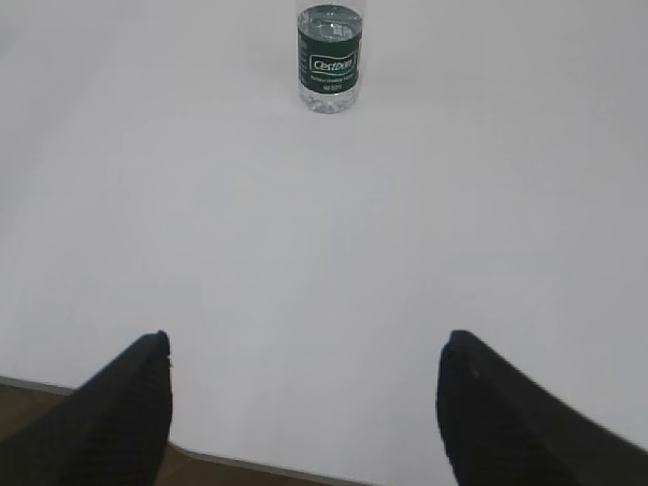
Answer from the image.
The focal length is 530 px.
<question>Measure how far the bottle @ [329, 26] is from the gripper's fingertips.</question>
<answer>14.9 inches.</answer>
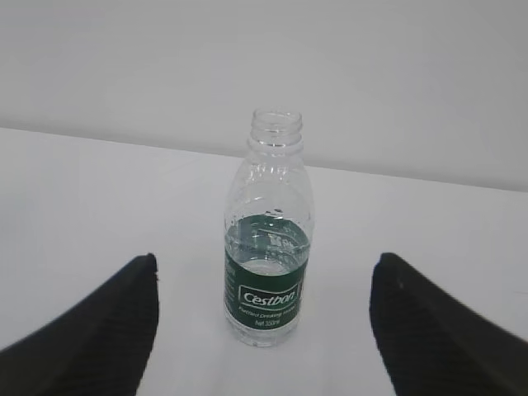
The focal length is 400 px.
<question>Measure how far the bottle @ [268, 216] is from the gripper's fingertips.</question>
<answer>4.7 inches.</answer>
